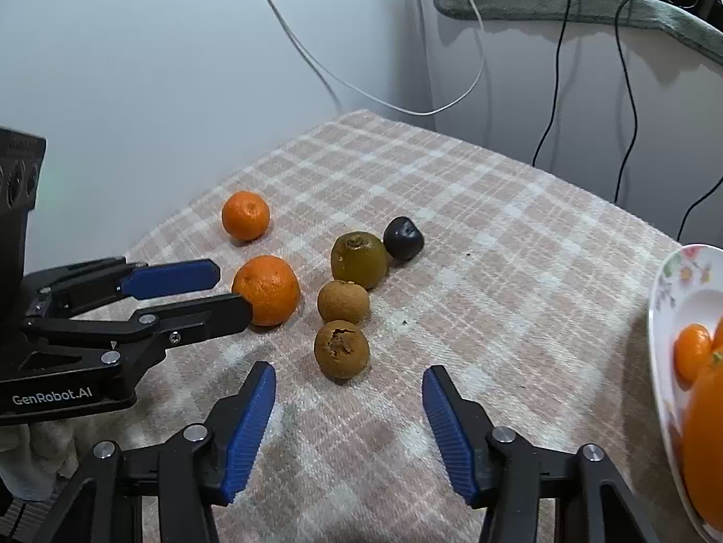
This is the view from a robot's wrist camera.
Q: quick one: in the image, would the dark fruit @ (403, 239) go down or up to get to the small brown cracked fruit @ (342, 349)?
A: Down.
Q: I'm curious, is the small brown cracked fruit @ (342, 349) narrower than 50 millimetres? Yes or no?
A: Yes.
